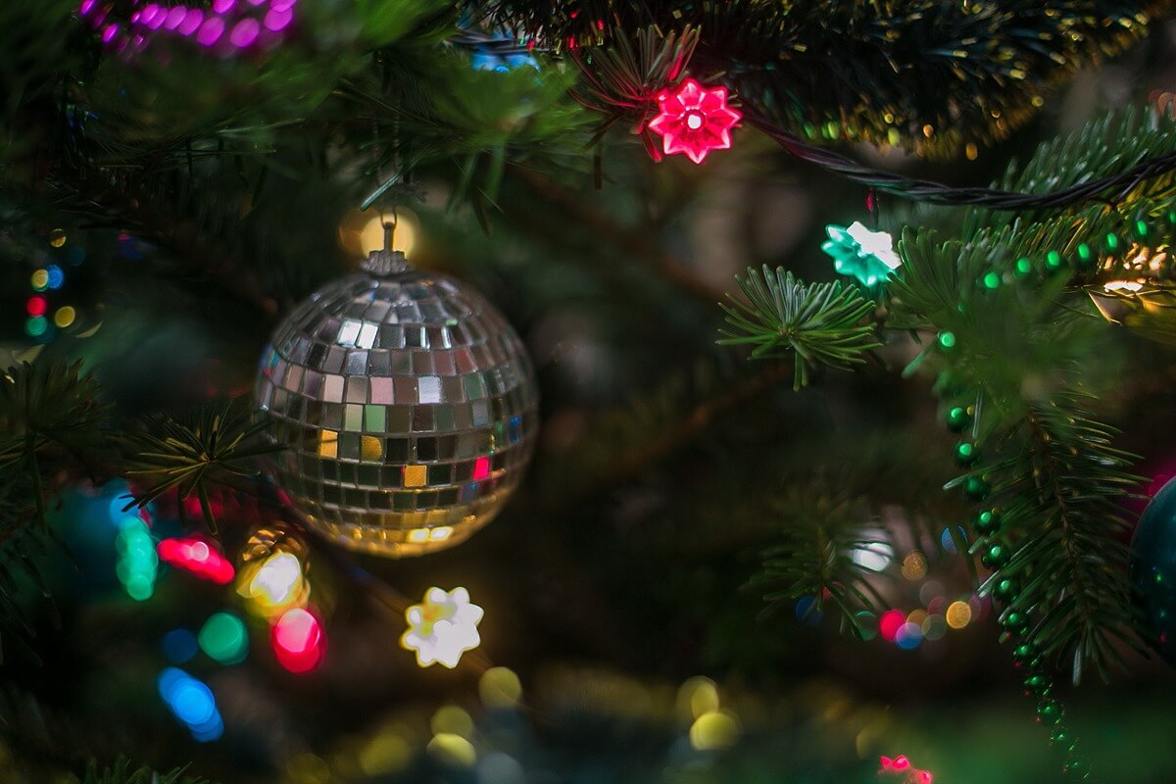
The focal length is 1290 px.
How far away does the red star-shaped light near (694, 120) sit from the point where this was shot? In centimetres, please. It's about 24.9 cm away.
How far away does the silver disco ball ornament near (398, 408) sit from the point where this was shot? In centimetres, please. It's about 27.7 cm away.
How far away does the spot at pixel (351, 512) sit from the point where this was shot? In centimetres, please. It's about 28.4 cm away.
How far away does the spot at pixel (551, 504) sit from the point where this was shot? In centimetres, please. It's about 35.9 cm away.
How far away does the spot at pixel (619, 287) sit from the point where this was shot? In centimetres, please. It's about 38.1 cm away.
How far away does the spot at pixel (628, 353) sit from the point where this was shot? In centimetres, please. It's about 39.4 cm away.
